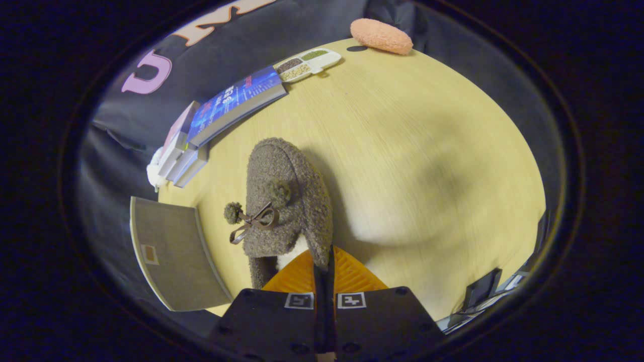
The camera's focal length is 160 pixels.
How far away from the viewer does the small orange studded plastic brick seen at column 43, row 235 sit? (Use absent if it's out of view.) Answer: absent
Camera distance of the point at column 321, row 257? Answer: Around 11.3cm.
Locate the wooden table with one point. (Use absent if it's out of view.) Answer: column 412, row 151
